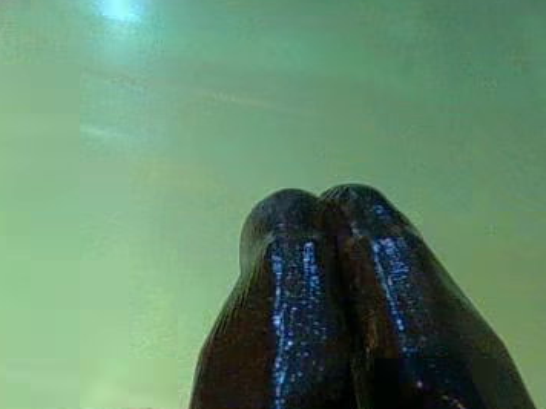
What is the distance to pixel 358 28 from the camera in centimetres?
38.9

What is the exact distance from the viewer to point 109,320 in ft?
0.782

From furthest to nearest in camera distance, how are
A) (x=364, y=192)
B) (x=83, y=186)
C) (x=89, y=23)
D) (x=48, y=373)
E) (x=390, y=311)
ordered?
(x=89, y=23), (x=83, y=186), (x=48, y=373), (x=364, y=192), (x=390, y=311)

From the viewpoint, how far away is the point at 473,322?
2.63 inches

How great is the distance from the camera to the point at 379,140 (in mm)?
316

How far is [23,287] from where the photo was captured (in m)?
0.248

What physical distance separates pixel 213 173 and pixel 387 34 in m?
0.164

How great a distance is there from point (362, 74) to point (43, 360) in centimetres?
22.8

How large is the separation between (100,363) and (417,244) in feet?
0.584

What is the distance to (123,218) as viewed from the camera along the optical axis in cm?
27.4

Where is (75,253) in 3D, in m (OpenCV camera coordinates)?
(-0.082, 0.021, 0.260)

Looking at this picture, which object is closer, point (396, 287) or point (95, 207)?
point (396, 287)

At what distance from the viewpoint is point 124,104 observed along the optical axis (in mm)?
329

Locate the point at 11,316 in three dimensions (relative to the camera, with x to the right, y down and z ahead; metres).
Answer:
(-0.100, 0.043, 0.239)

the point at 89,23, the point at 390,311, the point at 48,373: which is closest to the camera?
the point at 390,311

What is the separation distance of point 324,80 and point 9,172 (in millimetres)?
172

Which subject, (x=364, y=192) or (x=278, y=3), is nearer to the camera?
(x=364, y=192)

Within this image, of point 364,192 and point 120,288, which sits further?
point 120,288

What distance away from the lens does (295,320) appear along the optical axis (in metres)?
0.064

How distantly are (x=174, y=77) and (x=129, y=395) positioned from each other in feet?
0.618

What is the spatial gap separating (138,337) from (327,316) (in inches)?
7.13

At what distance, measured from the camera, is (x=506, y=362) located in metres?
0.067

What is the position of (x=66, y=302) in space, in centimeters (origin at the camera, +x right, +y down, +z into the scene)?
(-8.0, 3.8, 24.4)
